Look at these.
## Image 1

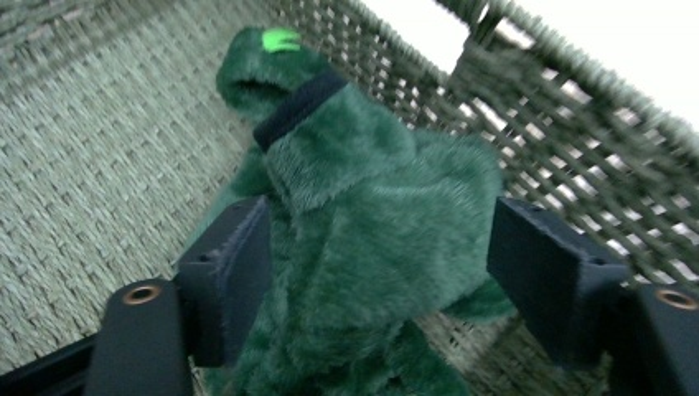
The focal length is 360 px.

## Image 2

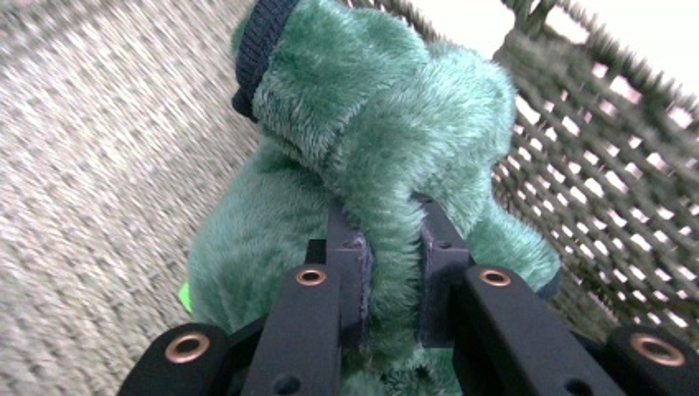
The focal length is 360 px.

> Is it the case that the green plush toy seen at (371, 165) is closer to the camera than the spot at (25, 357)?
yes
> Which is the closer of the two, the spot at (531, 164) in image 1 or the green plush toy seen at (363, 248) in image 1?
the green plush toy seen at (363, 248) in image 1
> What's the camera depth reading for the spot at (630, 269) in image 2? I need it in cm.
roughly 16.3 centimetres
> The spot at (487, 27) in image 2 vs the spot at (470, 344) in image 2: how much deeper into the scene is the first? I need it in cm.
roughly 17.5 centimetres
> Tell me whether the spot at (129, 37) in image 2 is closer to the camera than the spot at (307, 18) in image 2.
no
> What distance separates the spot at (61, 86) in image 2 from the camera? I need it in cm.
roughly 20.9 centimetres
